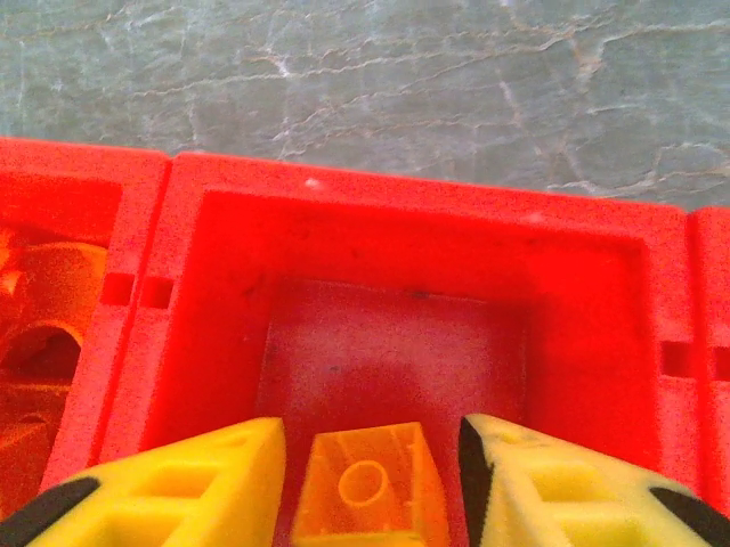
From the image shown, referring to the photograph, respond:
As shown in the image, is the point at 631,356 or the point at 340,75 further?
the point at 340,75

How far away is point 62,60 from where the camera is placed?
20.9 centimetres

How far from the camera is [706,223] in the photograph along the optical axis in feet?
0.32

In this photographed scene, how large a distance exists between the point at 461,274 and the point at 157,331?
3.40 inches

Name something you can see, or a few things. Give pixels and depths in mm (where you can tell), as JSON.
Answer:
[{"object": "yellow-orange brick", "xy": [365, 490]}, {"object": "red tray", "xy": [411, 199], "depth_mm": 102}]

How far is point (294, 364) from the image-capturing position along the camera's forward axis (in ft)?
0.55

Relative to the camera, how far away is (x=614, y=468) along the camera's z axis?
67mm

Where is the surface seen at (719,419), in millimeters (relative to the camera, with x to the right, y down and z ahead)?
(70, 28, 87)

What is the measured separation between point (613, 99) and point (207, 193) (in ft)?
0.60

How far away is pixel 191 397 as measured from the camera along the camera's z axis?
10.9 cm

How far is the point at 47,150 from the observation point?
108mm

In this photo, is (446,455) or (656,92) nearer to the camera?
(446,455)

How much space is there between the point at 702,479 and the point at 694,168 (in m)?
0.15

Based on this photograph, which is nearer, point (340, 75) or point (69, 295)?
point (69, 295)

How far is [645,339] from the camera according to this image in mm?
96

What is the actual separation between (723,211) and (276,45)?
186 millimetres

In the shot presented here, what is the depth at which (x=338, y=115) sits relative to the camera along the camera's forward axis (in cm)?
19.7

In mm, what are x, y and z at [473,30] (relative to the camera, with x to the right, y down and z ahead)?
(53, -113, 206)
